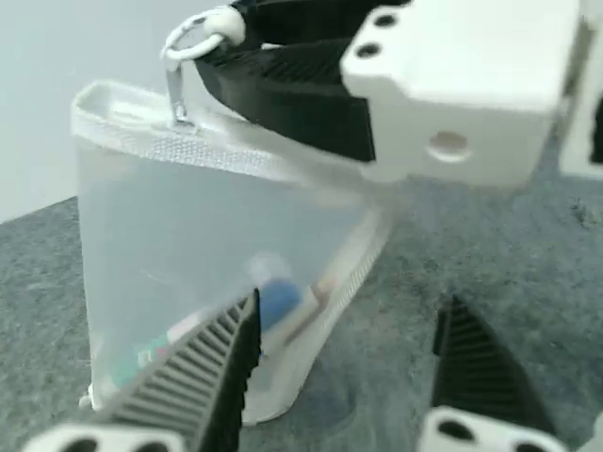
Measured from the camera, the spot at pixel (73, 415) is 10.5 in away.
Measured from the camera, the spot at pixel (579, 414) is 10.1 in away.
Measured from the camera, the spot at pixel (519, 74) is 2.9 in away.
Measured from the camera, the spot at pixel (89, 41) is 16.5 in away.
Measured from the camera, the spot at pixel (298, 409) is 10.5 in away.
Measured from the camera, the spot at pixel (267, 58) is 4.4 in away.
